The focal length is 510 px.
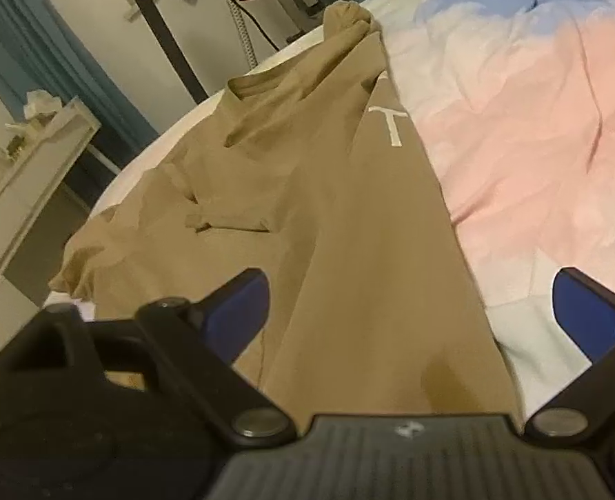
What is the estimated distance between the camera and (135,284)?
0.482 metres

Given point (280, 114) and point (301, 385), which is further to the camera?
point (280, 114)

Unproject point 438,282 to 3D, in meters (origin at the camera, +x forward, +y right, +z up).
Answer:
(0.259, 0.067, -0.018)

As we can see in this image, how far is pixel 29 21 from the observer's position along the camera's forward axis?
5.401 ft

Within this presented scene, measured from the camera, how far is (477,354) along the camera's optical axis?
0.720ft

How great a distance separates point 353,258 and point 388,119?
0.128 meters

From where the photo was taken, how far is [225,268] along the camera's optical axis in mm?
392

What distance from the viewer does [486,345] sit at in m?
0.221

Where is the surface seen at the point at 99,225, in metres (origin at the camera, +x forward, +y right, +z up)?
(0.633, -0.274, 0.022)

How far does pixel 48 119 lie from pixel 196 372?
6.624 feet

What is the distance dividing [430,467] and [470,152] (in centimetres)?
29.4

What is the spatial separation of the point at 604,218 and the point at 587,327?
0.490 feet

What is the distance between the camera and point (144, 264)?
50.3 centimetres

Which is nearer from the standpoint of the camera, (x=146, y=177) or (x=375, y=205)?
(x=375, y=205)

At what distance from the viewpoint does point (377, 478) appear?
0.052 meters

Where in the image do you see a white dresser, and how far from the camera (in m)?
[3, 201], 1.399 m

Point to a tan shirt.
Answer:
[307, 194]

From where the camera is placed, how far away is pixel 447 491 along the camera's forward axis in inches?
1.91
